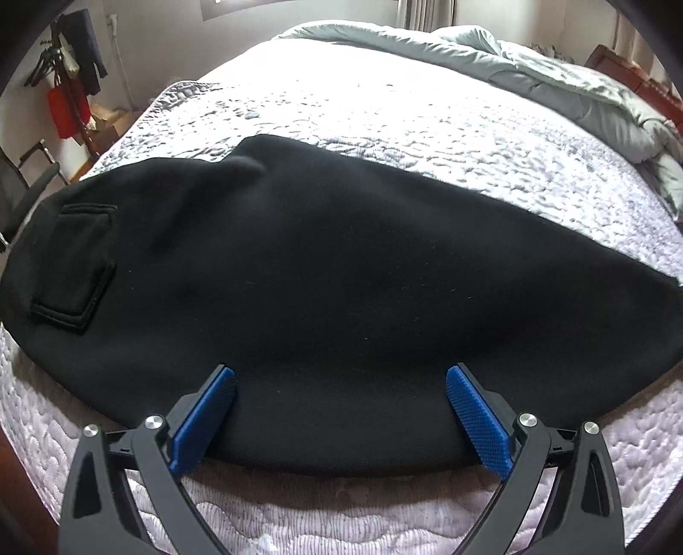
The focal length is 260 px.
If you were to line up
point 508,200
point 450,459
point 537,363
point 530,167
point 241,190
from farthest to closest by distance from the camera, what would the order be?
point 530,167, point 508,200, point 241,190, point 537,363, point 450,459

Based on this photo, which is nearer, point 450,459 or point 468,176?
point 450,459

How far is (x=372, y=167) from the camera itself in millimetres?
160

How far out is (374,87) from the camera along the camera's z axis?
398 mm

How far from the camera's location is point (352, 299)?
0.423 feet

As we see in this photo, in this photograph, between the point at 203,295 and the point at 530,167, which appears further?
the point at 530,167

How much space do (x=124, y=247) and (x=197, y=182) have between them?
0.217 feet

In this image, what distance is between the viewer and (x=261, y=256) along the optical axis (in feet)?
0.441

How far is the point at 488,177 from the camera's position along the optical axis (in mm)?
218

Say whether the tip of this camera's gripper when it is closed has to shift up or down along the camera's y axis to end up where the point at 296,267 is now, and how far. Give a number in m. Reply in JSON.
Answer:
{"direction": "up", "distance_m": 0.047}

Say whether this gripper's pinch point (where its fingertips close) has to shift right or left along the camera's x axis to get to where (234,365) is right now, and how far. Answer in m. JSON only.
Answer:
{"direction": "left", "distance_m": 0.051}

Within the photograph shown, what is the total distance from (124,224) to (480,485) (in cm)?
26.7

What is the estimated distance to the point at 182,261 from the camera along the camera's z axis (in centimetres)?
13.0

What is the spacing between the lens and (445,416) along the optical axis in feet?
0.343

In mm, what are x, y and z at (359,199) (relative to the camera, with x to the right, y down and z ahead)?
(10, -52, 144)

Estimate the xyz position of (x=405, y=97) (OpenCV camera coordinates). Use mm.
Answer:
(114, -343, 364)

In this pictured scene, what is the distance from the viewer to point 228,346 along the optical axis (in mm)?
118

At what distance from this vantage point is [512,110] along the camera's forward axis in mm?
411

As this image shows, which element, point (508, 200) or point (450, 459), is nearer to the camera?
point (450, 459)

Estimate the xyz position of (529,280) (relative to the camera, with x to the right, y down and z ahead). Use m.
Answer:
(0.116, -0.006, 0.131)

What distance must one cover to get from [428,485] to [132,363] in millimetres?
166

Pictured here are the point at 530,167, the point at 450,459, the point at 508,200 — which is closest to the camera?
the point at 450,459

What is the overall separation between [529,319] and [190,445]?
0.177 metres

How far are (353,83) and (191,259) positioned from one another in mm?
502

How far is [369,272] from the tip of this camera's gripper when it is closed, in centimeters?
4.6

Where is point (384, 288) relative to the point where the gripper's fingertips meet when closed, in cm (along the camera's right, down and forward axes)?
(2.2, -3.6, 0.1)

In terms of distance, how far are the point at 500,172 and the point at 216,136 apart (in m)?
0.332
